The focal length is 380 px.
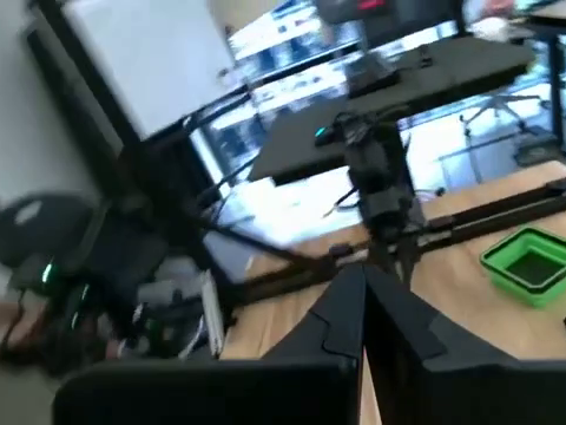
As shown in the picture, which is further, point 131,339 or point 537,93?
point 537,93

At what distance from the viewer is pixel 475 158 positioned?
8.138 feet

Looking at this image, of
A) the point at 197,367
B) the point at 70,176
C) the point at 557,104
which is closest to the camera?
the point at 197,367

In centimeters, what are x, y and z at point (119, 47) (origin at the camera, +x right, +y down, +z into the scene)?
(-98.9, -100.8, 245.1)

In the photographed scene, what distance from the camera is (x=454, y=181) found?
233.9 cm

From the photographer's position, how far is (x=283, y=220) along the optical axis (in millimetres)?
2830

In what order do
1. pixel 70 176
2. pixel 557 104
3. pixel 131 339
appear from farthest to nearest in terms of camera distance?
1. pixel 70 176
2. pixel 557 104
3. pixel 131 339

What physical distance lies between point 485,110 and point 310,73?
4.873ft

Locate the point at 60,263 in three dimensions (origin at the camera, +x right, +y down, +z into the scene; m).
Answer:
(-0.410, 0.096, 0.757)

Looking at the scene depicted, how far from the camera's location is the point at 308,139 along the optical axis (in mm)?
1120

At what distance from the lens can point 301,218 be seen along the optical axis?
107.82 inches

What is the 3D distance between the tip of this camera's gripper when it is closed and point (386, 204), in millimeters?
407

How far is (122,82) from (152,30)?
1.392ft

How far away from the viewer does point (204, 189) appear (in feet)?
10.363

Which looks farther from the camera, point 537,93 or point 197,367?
point 537,93

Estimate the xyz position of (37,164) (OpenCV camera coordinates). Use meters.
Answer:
(-1.548, -0.303, 2.600)

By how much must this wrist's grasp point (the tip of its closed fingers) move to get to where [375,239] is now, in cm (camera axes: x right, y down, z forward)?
(11.0, 1.9, 42.6)

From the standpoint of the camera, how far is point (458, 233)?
27.28 inches

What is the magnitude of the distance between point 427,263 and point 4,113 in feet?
9.032

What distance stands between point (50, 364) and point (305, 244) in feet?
1.745

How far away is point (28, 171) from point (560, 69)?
129.67 inches

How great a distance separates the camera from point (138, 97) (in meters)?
2.542

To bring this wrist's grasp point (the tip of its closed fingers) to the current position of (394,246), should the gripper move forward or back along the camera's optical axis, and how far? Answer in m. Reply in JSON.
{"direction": "forward", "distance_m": 0.412}

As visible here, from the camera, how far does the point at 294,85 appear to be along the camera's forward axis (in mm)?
3210

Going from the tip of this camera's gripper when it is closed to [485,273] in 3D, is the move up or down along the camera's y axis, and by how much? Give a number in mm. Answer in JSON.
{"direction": "down", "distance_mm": 82}

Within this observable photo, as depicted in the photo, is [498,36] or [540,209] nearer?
[540,209]

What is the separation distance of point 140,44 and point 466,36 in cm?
207.2
